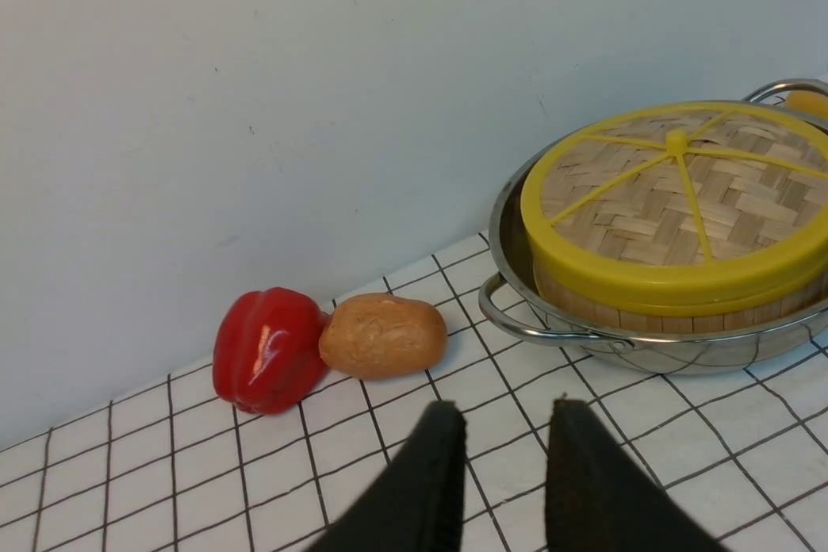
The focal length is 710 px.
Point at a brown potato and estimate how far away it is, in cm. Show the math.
Position in the image: (383, 339)
Opposite edges: (320, 336), (446, 336)
Apparent size = 446 - 320 = 126 px
Real size ≈ 8.9 cm
Depth = focal length * real size / apparent size = 710 * 8.9 / 126 = 50.2 cm
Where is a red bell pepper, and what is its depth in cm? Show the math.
Position in the image: (270, 368)
Opposite edges: (270, 289), (270, 414)
Apparent size = 414 - 289 = 125 px
Real size ≈ 8.9 cm
Depth = focal length * real size / apparent size = 710 * 8.9 / 125 = 50.6 cm
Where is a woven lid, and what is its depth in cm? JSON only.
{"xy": [687, 204], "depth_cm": 46.6}
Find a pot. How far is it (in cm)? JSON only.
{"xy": [711, 352], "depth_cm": 42.8}
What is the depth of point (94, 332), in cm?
54.3
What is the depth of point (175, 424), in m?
0.54
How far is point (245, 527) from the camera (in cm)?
45.5
